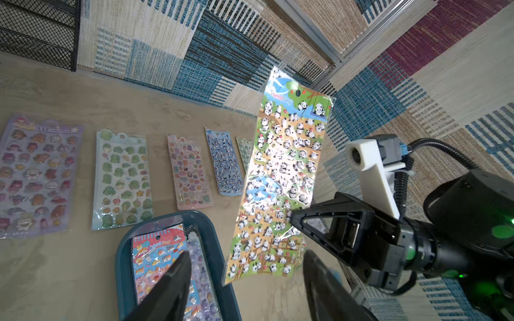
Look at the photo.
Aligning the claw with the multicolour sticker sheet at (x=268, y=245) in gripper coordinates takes 2.3 centimeters right and 9.5 centimeters down.
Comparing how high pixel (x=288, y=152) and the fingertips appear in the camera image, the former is higher.
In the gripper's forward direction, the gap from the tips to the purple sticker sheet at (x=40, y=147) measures 21.6 centimeters.
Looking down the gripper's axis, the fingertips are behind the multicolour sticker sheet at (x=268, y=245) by 8.1 centimeters.
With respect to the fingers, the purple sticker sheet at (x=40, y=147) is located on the left.
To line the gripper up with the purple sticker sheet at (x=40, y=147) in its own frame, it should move 35.4 centimeters left and 3.8 centimeters down.
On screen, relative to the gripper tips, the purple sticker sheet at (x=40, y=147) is higher.
